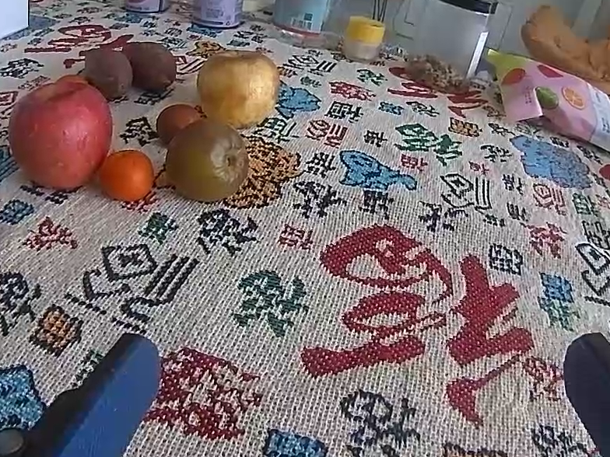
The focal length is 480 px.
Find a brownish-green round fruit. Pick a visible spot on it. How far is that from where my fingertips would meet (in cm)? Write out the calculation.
Where the fingertips would meet: pixel (363, 331), depth ~ 12.9 cm
Brownish-green round fruit: pixel (206, 157), depth ~ 25.2 cm
Forward = object depth - fingertip depth = 25.2 - 12.9 = 12.3 cm
Right of the fingertips ~ -8.4 cm
Down from the fingertips ~ -5.9 cm
Distance = sqrt(forward**2 + right**2 + down**2) = sqrt(12.3**2 + (-8.4)**2 + (-5.9)**2) = 16.0 cm
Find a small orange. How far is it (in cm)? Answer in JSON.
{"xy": [124, 174], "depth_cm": 24.5}
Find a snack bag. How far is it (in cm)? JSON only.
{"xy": [578, 111], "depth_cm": 49.1}
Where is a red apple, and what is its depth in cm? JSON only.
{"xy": [60, 125], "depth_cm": 21.9}
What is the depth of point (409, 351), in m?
0.218
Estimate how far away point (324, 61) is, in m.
0.526
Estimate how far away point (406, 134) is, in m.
0.417
